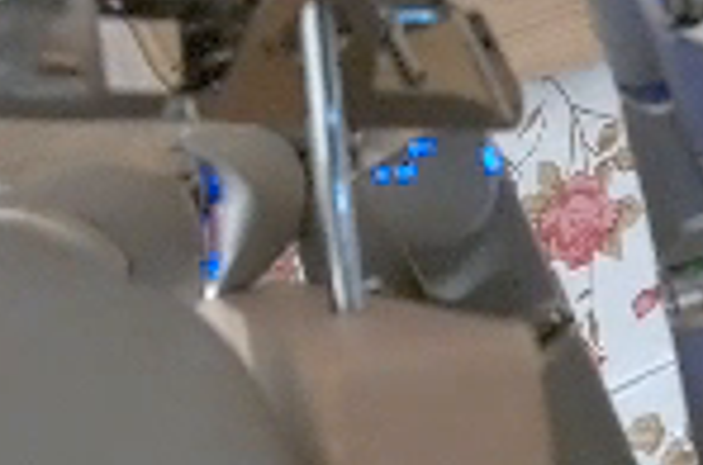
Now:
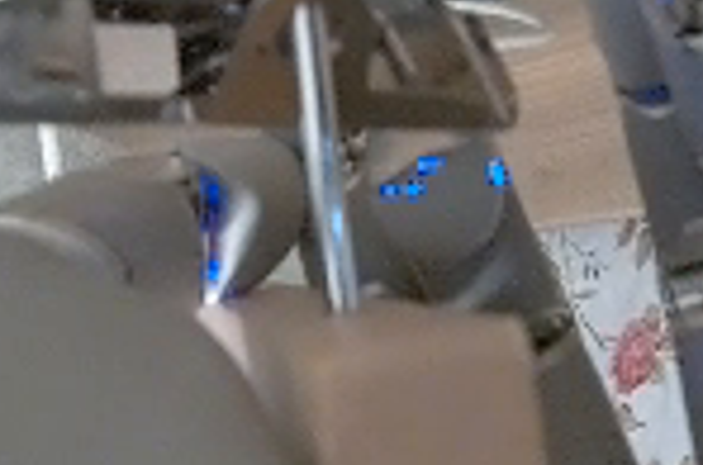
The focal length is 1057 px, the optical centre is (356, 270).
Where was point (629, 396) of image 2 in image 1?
hidden
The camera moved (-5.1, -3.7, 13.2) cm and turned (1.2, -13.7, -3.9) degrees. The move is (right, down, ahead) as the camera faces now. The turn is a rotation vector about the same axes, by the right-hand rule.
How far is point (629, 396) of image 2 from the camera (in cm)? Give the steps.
Same point in image 1: hidden, so can't triangulate
Estimated depth: about 72.8 cm
